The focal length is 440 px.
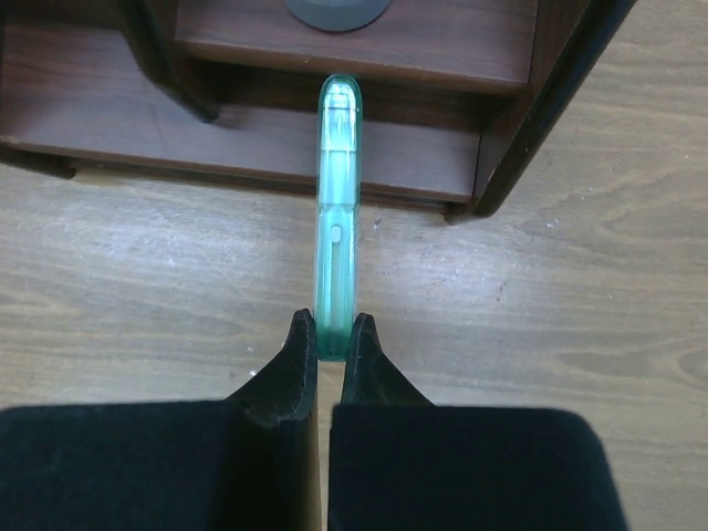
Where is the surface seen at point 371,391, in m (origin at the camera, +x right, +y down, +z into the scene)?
(0.003, 0.024, 0.083)

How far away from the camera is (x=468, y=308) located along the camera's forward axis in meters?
0.200

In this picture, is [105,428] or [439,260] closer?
[105,428]

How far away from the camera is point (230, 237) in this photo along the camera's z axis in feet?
0.646

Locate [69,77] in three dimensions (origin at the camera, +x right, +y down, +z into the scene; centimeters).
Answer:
(-10.1, -6.6, 15.0)

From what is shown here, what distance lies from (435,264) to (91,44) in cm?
15.8

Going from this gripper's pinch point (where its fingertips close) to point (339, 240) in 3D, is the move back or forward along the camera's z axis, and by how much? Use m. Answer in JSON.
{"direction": "back", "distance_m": 0.021}

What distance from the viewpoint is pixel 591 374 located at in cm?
20.1

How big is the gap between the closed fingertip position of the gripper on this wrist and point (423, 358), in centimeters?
6.6

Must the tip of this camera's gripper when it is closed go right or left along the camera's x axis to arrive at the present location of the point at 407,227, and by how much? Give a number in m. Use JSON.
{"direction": "right", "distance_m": 0.029}

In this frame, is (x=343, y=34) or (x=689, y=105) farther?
(x=689, y=105)

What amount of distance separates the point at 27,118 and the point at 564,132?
218 millimetres

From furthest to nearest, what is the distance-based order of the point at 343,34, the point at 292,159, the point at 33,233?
the point at 33,233 → the point at 292,159 → the point at 343,34

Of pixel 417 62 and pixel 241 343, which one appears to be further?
pixel 241 343

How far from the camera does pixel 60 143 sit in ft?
0.495

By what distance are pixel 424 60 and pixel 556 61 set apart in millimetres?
32

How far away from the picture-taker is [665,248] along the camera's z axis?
0.201 meters

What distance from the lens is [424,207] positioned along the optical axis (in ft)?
0.653

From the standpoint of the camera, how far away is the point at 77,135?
0.495ft

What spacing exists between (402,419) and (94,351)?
206mm

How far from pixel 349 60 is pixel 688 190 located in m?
0.182

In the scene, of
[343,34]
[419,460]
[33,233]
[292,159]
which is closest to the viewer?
[419,460]

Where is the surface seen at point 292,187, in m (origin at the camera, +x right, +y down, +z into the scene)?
(-0.029, -0.036, 0.197)

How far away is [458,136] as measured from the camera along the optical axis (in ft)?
0.507

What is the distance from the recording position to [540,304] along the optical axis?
200 mm

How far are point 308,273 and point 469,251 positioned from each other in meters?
0.075

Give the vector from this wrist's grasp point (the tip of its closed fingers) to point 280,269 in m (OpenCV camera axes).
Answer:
(-0.029, -0.019, 0.048)
